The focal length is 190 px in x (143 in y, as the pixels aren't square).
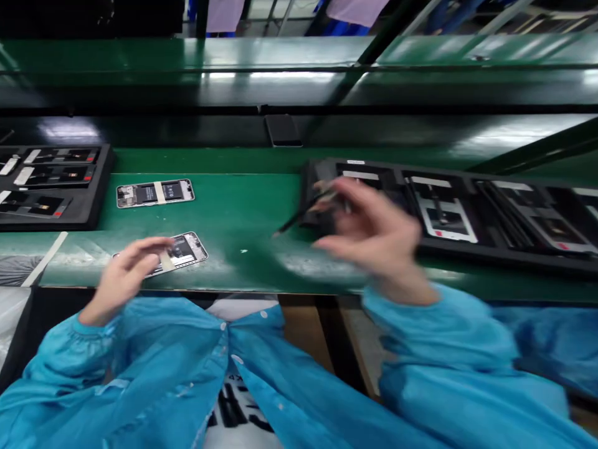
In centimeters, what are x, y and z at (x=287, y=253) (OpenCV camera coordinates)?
(-1.9, 7.3, 41.7)

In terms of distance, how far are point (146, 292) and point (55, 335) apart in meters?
0.318

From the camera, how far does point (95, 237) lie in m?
0.255

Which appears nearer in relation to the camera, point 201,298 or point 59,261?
point 59,261

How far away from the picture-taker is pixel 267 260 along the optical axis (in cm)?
39.9

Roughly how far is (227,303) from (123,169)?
1.717ft

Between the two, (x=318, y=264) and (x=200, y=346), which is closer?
(x=200, y=346)

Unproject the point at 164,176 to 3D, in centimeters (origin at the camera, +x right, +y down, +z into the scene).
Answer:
(-26.9, -15.0, 37.0)

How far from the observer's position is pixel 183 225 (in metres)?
0.346

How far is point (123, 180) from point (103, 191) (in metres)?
0.055

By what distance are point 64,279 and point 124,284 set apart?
0.665ft

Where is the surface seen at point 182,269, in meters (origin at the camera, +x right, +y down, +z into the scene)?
(-0.182, 0.111, 0.310)

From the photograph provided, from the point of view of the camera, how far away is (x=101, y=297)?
163 mm

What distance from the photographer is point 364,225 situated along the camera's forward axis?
0.903 feet

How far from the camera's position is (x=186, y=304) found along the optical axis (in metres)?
0.440

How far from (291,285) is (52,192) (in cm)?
54.7

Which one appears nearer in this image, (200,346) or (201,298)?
(200,346)

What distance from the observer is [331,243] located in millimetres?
233

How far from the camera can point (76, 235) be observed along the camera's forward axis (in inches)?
9.31

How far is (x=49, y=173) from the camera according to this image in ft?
0.709

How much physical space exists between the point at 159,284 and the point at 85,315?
132 millimetres
